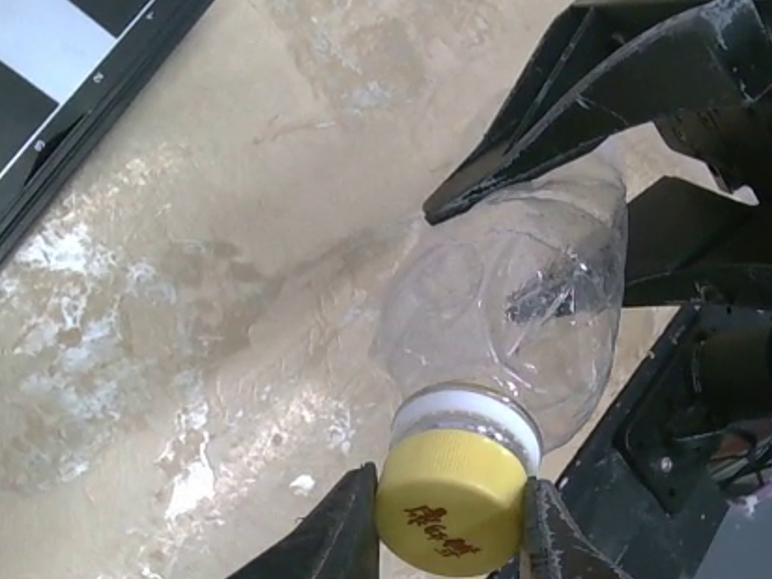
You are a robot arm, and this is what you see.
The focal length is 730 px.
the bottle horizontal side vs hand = right
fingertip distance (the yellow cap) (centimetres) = 2
